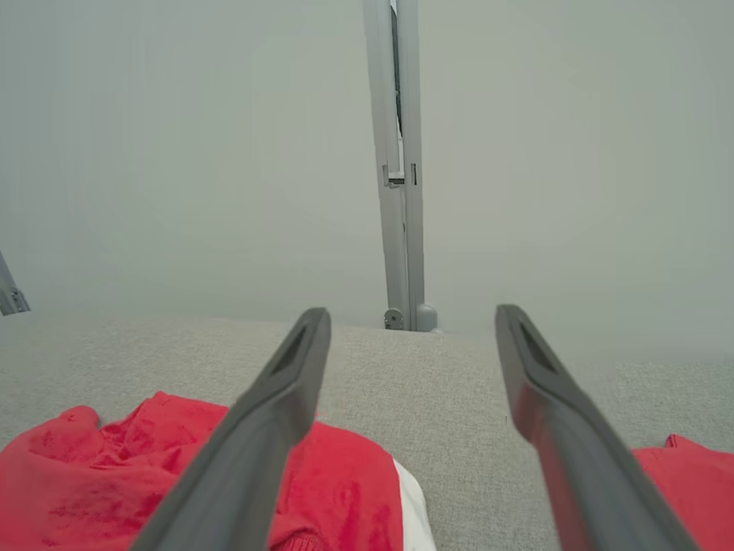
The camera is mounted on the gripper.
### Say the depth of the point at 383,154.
68.3 centimeters

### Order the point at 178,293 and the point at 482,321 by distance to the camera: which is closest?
The point at 482,321

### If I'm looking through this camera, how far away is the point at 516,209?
65.9 centimeters

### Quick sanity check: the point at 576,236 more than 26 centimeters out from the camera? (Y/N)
Y

